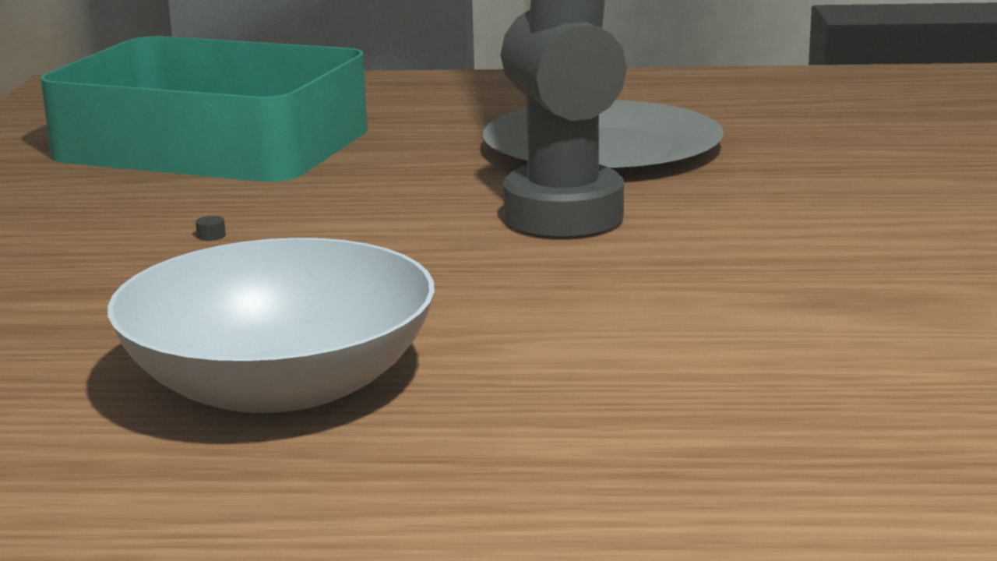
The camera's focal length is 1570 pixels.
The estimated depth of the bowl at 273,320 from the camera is 1.00 metres.
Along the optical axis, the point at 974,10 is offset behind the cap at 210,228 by 1.45 metres.
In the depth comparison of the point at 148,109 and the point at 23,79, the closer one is the point at 148,109.
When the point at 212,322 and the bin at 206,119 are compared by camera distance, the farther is the bin at 206,119.
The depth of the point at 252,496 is 0.82 metres.
